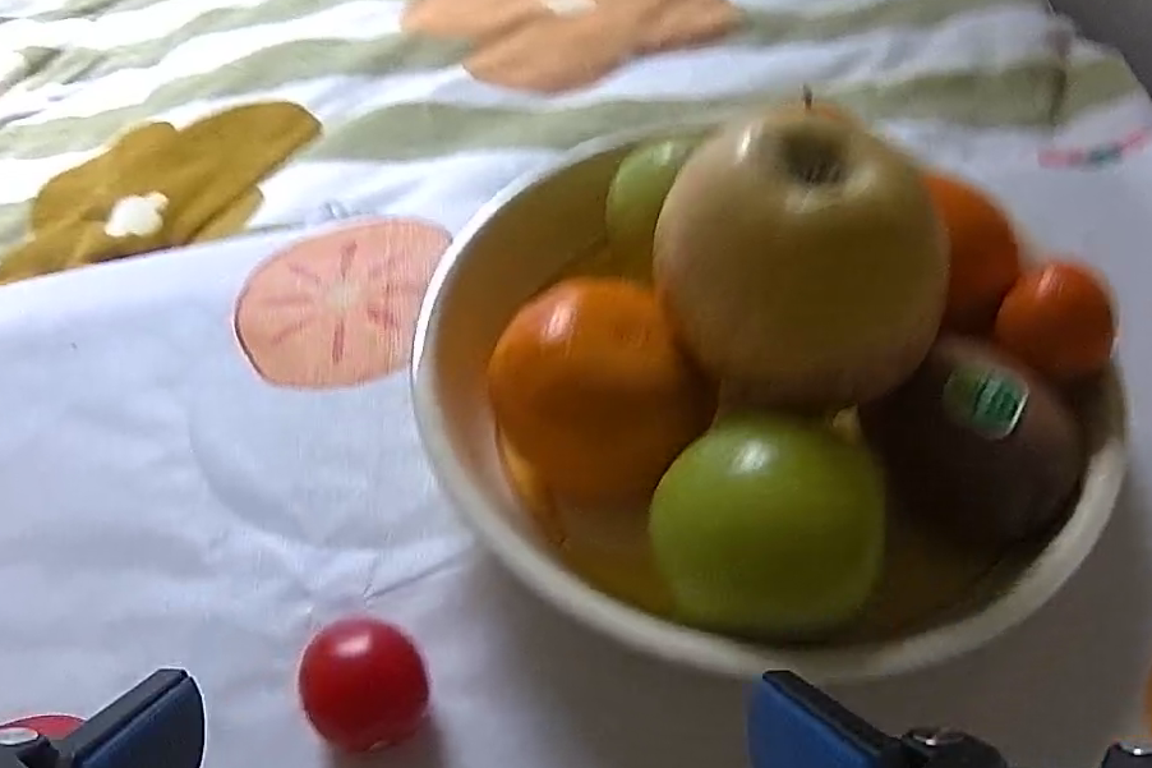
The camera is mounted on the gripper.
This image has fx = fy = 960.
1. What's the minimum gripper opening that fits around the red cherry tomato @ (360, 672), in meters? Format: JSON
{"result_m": 0.030}
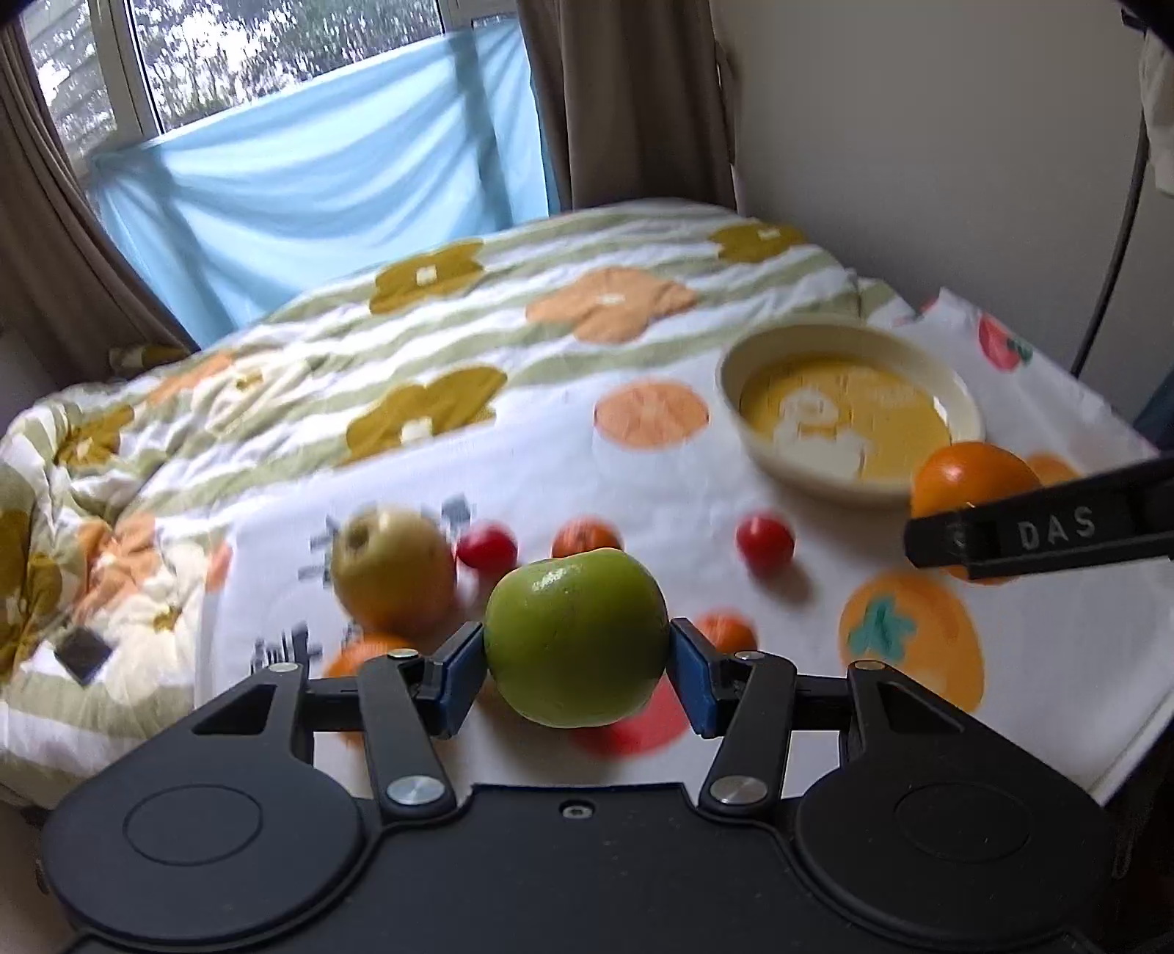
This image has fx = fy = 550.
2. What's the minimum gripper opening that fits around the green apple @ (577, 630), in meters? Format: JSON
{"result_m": 0.046}
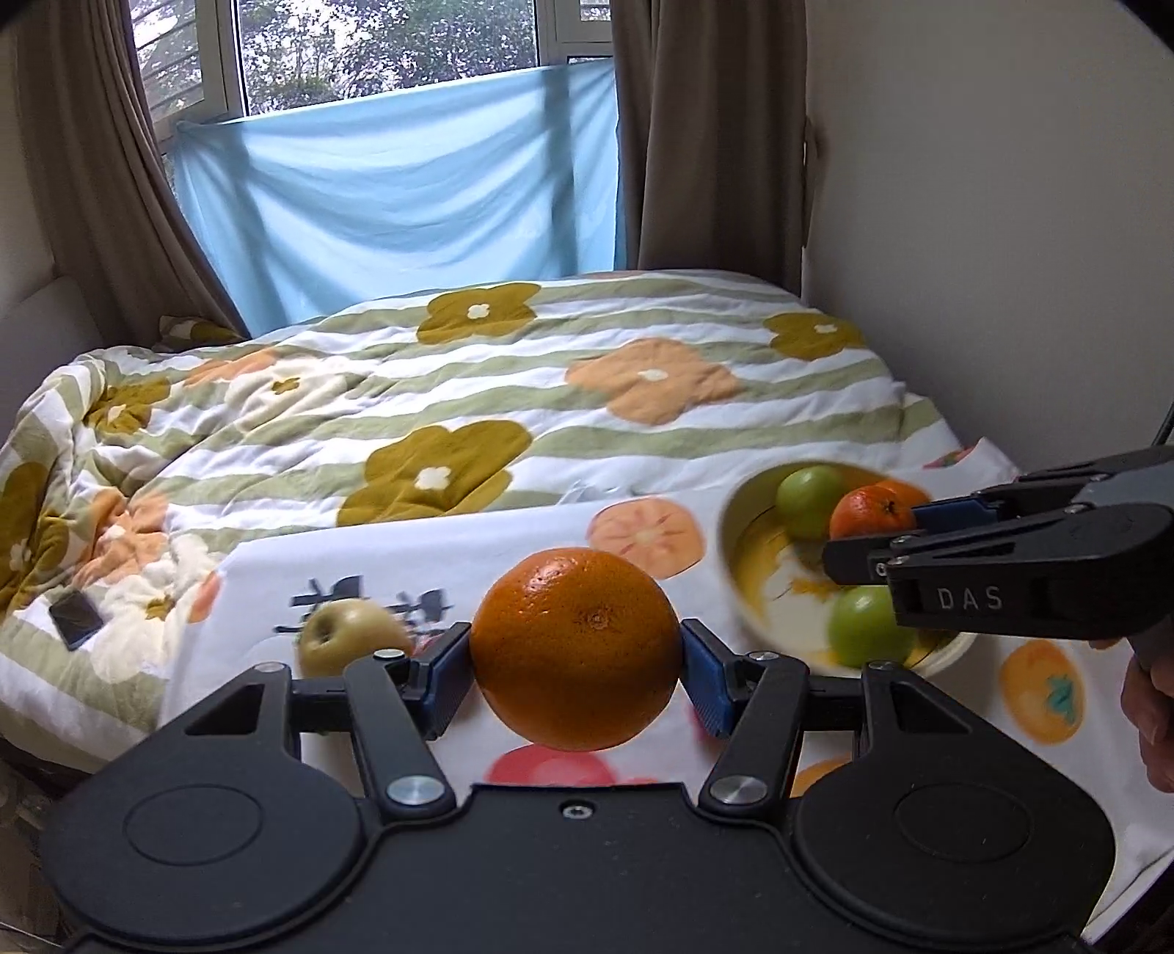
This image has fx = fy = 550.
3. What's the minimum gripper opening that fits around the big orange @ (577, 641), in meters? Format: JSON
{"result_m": 0.051}
